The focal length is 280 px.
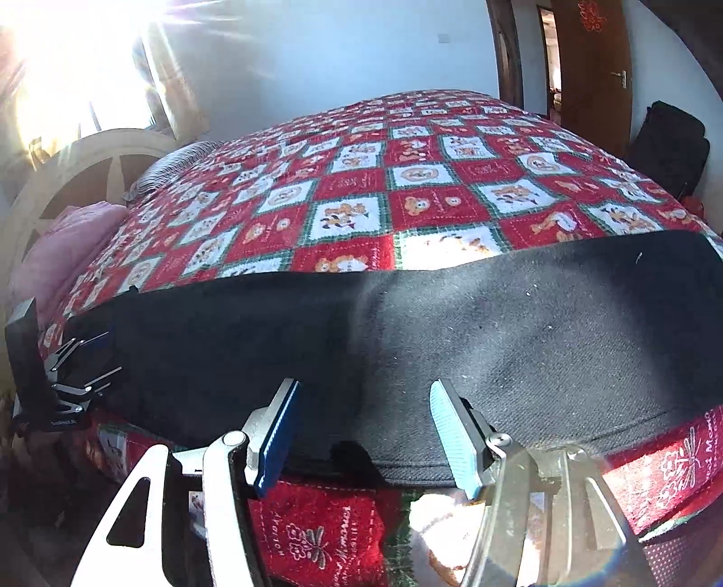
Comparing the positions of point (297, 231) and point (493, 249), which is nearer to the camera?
point (493, 249)

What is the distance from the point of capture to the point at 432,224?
0.791 feet

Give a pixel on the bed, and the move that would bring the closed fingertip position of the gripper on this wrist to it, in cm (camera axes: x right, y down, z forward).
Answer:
(361,180), offset (-0.5, -21.4, 22.2)

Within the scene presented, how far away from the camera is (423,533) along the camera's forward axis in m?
0.089

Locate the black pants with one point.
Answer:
(497, 325)

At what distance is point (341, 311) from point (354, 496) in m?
0.109

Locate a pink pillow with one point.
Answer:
[72,244]

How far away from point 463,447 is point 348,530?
8.1cm

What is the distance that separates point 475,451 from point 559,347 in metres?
0.085

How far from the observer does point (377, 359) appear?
0.150m

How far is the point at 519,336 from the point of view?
0.420 ft

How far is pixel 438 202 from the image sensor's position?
0.268m

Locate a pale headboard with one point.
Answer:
[68, 171]

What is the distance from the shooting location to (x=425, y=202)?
0.274 m

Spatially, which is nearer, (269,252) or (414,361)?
(414,361)

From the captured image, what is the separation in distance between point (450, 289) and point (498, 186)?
20.2 cm

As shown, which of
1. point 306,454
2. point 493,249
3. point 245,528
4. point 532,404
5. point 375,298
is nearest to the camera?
point 245,528

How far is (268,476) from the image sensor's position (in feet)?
0.217

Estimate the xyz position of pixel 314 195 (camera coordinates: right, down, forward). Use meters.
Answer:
(-0.067, -0.155, 0.346)

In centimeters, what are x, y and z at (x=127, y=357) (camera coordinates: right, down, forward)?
(-24.2, 4.8, 20.3)

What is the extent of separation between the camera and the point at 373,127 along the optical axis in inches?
22.05
